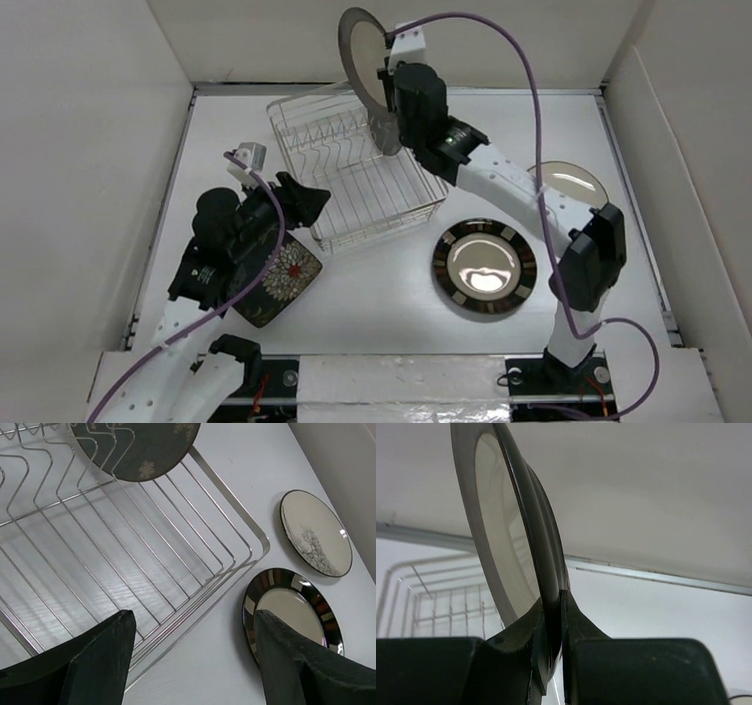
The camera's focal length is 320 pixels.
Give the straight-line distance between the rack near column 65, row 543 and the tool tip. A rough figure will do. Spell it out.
Eleven inches
